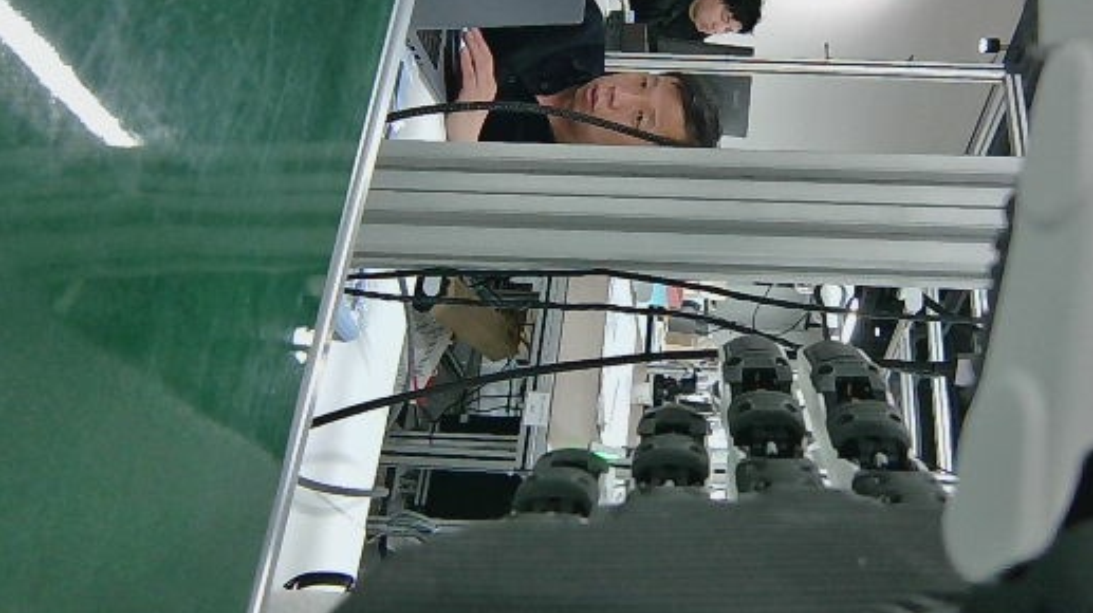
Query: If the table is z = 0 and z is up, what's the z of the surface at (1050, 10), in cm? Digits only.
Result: 15
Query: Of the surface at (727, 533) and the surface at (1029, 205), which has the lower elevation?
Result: surface at (727, 533)
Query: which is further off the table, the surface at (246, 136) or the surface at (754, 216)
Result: surface at (754, 216)
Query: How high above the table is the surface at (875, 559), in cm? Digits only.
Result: 13
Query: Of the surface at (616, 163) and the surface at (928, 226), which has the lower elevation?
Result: surface at (616, 163)
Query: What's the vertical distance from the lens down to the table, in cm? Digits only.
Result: 12
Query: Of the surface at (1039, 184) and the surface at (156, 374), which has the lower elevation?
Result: surface at (156, 374)
